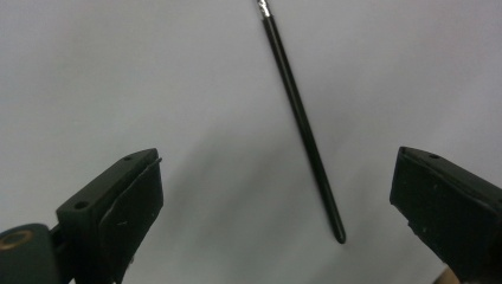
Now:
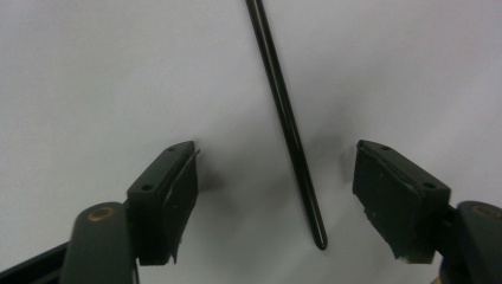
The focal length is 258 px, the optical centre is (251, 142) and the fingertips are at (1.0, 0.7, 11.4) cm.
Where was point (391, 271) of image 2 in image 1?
[418, 262]
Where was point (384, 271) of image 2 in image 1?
[411, 263]
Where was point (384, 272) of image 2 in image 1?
[411, 264]
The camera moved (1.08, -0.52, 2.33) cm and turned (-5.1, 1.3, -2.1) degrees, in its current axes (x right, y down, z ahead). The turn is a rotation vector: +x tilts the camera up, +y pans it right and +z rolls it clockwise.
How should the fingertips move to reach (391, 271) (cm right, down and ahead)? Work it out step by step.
In image 1: (418, 262)
Lens distortion: small
Corrected for the turn = (418, 262) rotated by (5.1, -1.3, 2.1) degrees = (400, 239)
Shift in y = 239 - 271 = -32 px
Pixels from centre = 239 - 142 = 97 px
Depth = (focal length · move down - pixels from centre · move ahead) / shift = (258 · (-0.52) - 97 · 2.33) / (-32) = (-134.16 - 226.01) / (-32) = -360.17 / (-32) = 11.3 cm
Right of the camera = (x - centre x) · depth / focal length = (391 - 251) · 11.3 / 258 = 6.1 cm
Down from the camera = (y - centre y) · depth / focal length = (271 - 142) · 11.3 / 258 = 5.7 cm
From the fingertips = (right, down, depth) - fingertips = (6.1, 5.7, 11.3) - (1.0, 0.7, 11.4) = (5.1, 5.0, -0.1) cm
Between the fingers? no
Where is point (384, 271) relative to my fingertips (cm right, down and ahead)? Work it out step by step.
In image 1: (411, 263)
Lens distortion: small
Corrected for the turn = (411, 263) rotated by (5.1, -1.3, 2.1) degrees = (393, 240)
Shift in y = 240 - 271 = -31 px
Pixels from centre = 240 - 142 = 98 px
Depth = (focal length · move down - pixels from centre · move ahead) / shift = (258 · (-0.52) - 98 · 2.33) / (-31) = (-134.16 - 228.34) / (-31) = -362.5 / (-31) = 11.7 cm
Right of the camera = (x - centre x) · depth / focal length = (384 - 251) · 11.7 / 258 = 6.0 cm
Down from the camera = (y - centre y) · depth / focal length = (271 - 142) · 11.7 / 258 = 5.8 cm
From the fingertips = (right, down, depth) - fingertips = (6.0, 5.8, 11.7) - (1.0, 0.7, 11.4) = (5.0, 5.1, 0.3) cm
Between the fingers? no
